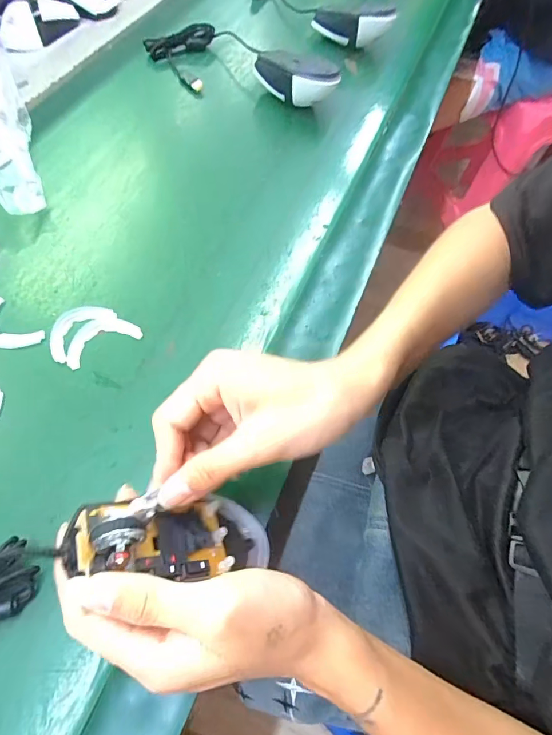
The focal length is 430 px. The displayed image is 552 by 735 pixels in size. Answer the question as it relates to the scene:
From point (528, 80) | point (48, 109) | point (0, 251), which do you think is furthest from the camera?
point (528, 80)

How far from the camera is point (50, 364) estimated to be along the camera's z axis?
13.36 inches

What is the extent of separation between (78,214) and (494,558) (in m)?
0.478

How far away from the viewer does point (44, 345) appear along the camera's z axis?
34.9cm

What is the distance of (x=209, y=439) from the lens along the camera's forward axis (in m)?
0.267

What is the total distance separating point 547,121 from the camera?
115.4 centimetres

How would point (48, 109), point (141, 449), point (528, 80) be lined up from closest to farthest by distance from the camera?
point (141, 449) → point (48, 109) → point (528, 80)

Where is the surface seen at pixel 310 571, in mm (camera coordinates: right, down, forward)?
(28, 173, 346)

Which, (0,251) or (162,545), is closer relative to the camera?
(162,545)

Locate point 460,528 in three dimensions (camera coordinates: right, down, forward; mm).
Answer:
(126, 114, 295)

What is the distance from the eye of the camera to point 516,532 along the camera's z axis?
0.287 meters

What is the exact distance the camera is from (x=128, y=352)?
13.99 inches

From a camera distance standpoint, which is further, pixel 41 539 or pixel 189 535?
pixel 41 539

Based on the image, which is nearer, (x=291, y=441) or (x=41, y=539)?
(x=291, y=441)

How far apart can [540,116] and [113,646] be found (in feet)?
4.622

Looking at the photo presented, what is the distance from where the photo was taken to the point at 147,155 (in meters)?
0.516

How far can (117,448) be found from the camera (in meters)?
0.312

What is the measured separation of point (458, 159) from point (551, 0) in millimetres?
598

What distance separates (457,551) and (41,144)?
57.0cm

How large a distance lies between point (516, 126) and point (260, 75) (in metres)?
0.901

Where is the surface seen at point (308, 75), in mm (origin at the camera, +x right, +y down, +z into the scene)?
(33, -329, 514)

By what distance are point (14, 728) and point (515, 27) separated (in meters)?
1.420

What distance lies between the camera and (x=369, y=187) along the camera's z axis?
1.601ft
